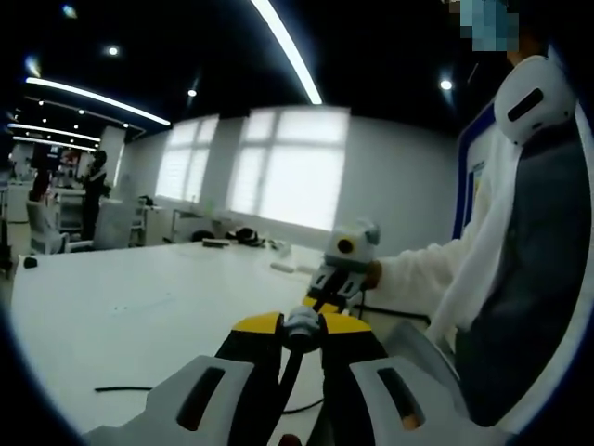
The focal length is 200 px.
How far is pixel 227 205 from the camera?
2950mm

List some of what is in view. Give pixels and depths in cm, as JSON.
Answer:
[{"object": "gland", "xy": [302, 321], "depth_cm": 9.4}]

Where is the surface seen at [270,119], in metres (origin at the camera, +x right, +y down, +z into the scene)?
(-0.460, -1.628, 2.759)

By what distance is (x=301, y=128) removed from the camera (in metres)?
2.63

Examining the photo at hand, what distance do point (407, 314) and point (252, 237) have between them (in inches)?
88.35

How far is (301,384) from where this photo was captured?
333mm

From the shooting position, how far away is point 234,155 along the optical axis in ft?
9.60

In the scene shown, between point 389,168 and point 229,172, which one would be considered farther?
point 229,172

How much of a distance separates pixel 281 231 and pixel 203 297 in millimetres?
2093

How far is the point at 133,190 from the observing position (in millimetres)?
3848

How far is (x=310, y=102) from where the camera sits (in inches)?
101.66

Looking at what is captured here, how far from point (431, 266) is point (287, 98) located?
3.17 metres

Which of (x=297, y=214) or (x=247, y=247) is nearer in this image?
(x=247, y=247)

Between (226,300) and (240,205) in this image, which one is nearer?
(226,300)

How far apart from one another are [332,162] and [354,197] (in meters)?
0.55

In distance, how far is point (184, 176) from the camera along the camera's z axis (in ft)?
10.66

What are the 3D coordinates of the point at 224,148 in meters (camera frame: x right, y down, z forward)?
(-1.280, -1.269, 2.985)

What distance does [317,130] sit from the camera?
100.73 inches
